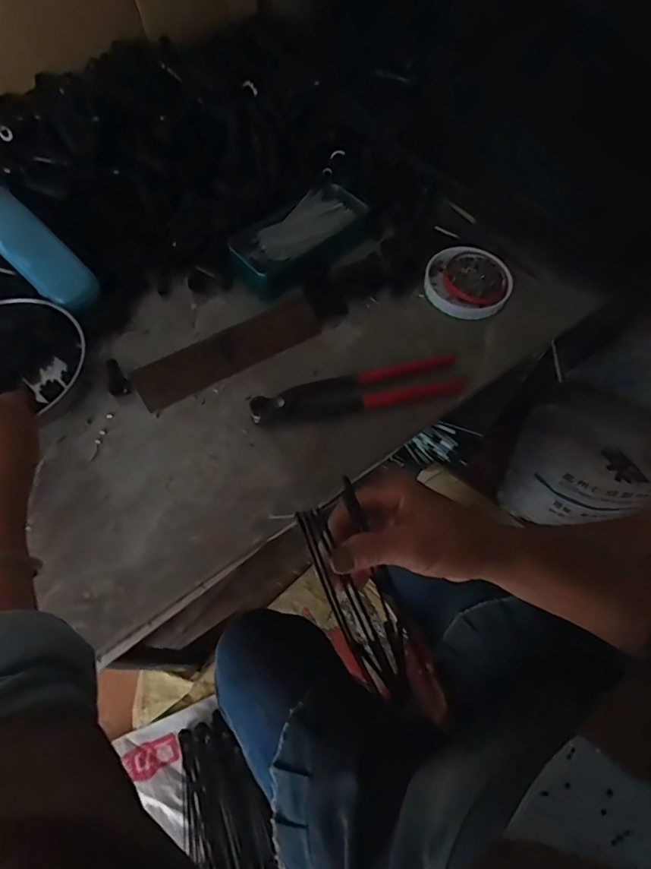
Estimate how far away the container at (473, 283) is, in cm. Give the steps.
Endpoints: (423, 283), (513, 283)
Real span ≈ 9.5 cm
Apparent span = 513 − 423 = 90 px
Focal length ≈ 470 px
Depth = focal length × real span / apparent span = 470 × 9.5 / 90 = 49.6 cm
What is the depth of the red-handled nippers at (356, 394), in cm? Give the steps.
Endpoints: (252, 419), (463, 378)
Real span ≈ 19.7 cm
Apparent span = √((463 − 252)² + (419 − 378)²) = 215 px
Depth = focal length × real span / apparent span = 470 × 19.7 / 215 = 43.1 cm
